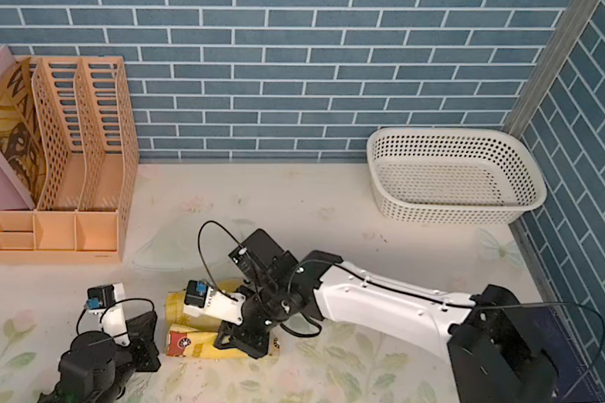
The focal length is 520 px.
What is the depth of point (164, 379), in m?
0.904
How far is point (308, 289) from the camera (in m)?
0.633
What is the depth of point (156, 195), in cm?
116.6
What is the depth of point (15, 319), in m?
0.973
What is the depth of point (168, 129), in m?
1.196
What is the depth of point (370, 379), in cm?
90.3
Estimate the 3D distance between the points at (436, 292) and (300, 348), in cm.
42.7
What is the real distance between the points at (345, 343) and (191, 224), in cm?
40.0
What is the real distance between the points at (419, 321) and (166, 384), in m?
0.505
